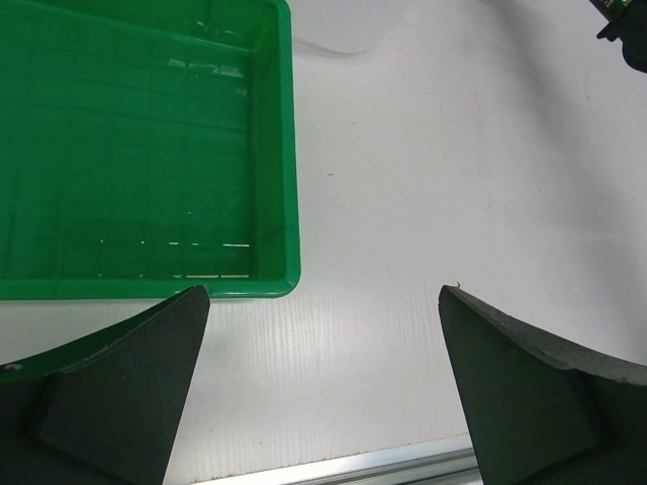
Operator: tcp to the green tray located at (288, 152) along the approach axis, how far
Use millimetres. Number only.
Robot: 159
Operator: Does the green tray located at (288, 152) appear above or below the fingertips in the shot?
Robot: above
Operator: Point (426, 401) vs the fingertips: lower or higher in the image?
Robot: lower
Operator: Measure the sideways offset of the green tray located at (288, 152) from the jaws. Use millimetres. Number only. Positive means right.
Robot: -26
